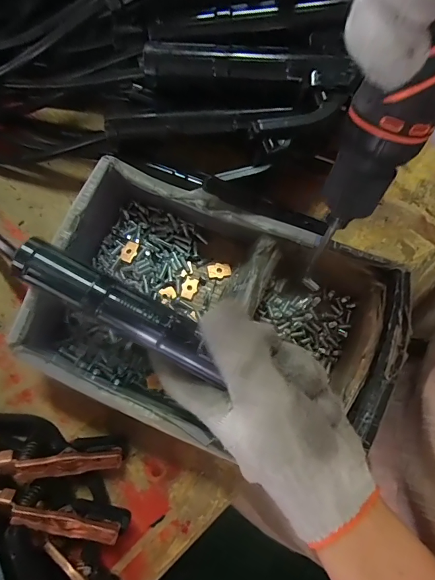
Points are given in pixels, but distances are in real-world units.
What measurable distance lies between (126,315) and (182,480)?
0.15m

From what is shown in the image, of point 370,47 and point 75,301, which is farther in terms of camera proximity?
point 75,301

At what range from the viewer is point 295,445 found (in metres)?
0.20

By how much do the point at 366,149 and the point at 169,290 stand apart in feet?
0.64

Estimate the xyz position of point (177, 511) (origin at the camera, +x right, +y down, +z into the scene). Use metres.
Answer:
(-0.031, 0.169, 0.288)

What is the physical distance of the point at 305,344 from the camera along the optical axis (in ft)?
1.04

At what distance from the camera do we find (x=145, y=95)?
31.8 centimetres

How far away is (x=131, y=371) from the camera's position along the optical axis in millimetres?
305

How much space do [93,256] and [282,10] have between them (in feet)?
0.77

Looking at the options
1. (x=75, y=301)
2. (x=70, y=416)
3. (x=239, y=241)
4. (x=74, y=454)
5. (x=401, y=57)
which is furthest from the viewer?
(x=239, y=241)

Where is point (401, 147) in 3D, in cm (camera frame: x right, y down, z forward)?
(8.5, -6.5, 18.2)

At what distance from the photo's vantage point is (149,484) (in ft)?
0.96

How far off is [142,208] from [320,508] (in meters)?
0.27

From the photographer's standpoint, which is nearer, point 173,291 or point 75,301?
point 75,301

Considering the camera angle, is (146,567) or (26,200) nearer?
(146,567)

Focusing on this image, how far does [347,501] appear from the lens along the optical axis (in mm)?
203

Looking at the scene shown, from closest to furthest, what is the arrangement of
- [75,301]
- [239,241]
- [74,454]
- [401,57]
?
[401,57], [75,301], [74,454], [239,241]

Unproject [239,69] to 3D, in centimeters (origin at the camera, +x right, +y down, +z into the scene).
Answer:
(1.6, -15.9, 28.6)

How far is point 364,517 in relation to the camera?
0.21 m

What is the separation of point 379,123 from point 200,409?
0.589 feet

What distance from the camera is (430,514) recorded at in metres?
0.23

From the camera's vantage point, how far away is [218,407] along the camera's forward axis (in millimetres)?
228
